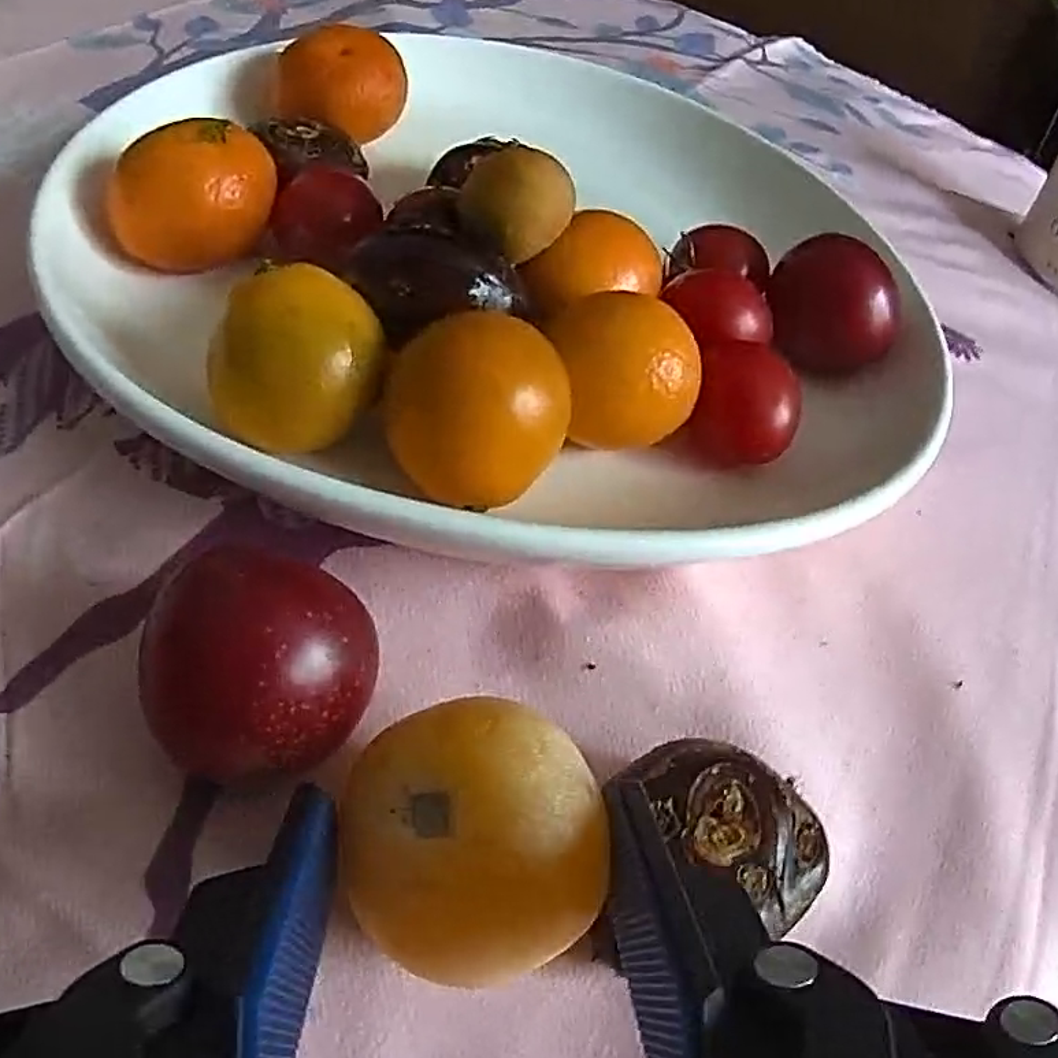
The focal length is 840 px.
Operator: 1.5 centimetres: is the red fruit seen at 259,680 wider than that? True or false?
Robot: true
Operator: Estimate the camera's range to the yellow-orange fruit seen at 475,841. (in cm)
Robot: 10.9 centimetres
